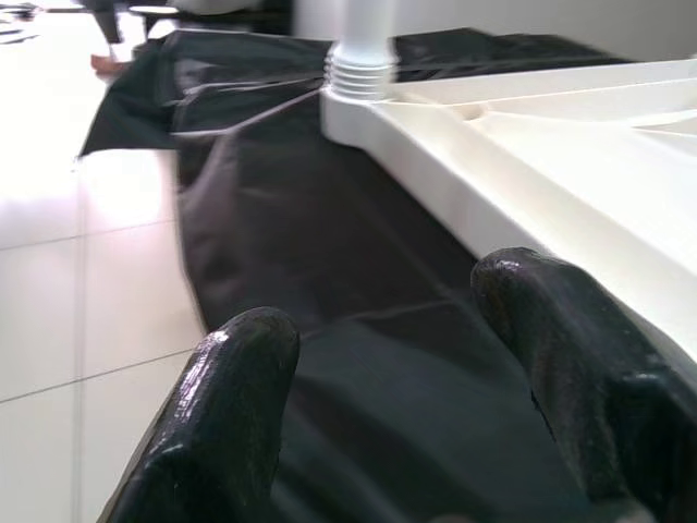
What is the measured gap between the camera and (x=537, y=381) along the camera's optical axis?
75mm

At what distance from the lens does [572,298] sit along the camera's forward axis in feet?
0.23

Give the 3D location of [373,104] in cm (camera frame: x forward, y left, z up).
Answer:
(29.5, -1.6, 10.2)

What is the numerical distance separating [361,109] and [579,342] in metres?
0.26

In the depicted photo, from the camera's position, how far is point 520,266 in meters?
0.09

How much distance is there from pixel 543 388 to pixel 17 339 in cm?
99.9

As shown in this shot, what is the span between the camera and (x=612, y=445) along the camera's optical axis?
6.0cm

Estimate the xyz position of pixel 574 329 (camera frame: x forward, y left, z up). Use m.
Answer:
(0.066, -0.034, -0.011)

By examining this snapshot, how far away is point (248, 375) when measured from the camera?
0.242ft

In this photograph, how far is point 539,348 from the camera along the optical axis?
0.07m

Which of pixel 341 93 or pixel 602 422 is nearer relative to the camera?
pixel 602 422

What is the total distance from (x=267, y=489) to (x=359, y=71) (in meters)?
0.27

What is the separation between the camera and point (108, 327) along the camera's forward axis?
86.9 cm

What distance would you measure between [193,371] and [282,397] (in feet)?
0.07

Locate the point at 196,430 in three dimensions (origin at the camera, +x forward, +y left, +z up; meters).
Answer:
(0.061, 0.021, -0.024)

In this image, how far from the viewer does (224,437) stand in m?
0.06

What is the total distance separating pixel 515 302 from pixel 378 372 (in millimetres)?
92

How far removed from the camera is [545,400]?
0.07 metres

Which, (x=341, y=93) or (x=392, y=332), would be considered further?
(x=341, y=93)

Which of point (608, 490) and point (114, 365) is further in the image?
point (114, 365)

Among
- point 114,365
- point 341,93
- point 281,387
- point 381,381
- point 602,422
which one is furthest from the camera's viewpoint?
point 114,365

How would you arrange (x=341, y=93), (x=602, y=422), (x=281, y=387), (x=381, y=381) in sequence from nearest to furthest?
1. (x=602, y=422)
2. (x=281, y=387)
3. (x=381, y=381)
4. (x=341, y=93)
